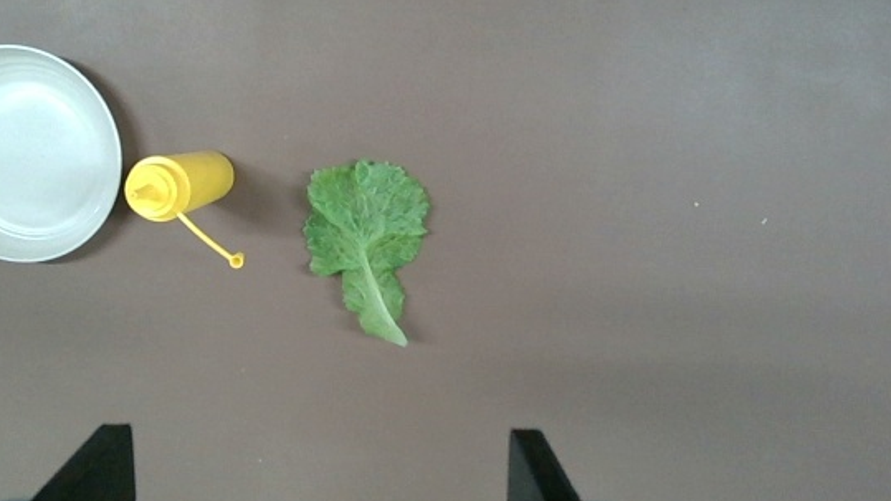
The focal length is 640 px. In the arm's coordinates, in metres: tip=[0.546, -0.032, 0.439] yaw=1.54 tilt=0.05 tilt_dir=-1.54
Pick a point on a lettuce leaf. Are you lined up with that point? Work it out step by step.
Lettuce leaf: pixel (362, 229)
Going straight down, the gripper lands at: (375, 221)
Error right in the picture ≈ -0.013 m
Error up in the picture ≈ -0.007 m
Picture right, in the arm's axes = (cos(yaw), sin(yaw)) = (cos(1.54), sin(1.54)) = (0.031, 1.000)
Picture up, in the arm's axes = (-sin(yaw), cos(yaw)) = (-1.000, 0.031)
Move = error right × picture right + error up × picture up = -0.013 × (0.031, 1.000) + (-0.007) × (-1.000, 0.031) = (0.007, -0.013) m
New position = tip + move = (0.546, -0.032) + (0.007, -0.013) = (0.553, -0.045) m
Length of the move = √(0.007² + (-0.013)²) = 0.015 m
Lined up (within 0.02 m)? 0.015 < 0.02, so yes
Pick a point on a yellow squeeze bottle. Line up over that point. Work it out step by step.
Yellow squeeze bottle: pixel (164, 187)
Going straight down, the gripper lands at: (375, 221)
Error right in the picture ≈ -0.149 m
Error up in the picture ≈ 0.041 m
Picture right, in the arm's axes = (cos(yaw), sin(yaw)) = (cos(1.54), sin(1.54)) = (0.031, 1.000)
Picture up, in the arm's axes = (-sin(yaw), cos(yaw)) = (-1.000, 0.031)
Move = error right × picture right + error up × picture up = -0.149 × (0.031, 1.000) + 0.041 × (-1.000, 0.031) = (-0.046, -0.148) m
New position = tip + move = (0.546, -0.032) + (-0.046, -0.148) = (0.500, -0.180) m
Length of the move = √((-0.046)² + (-0.148)²) = 0.155 m
Already lined up (within 0.02 m)? 0.155 ≥ 0.02, so no
